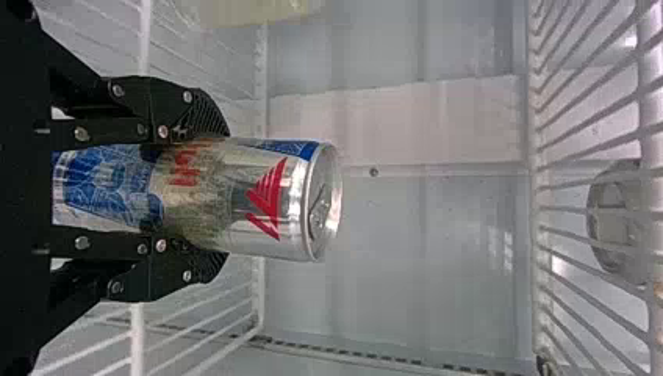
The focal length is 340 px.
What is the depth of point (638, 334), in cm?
14.5
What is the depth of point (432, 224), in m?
0.355
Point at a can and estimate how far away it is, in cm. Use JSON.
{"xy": [243, 195], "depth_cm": 13.1}
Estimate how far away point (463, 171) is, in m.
0.344
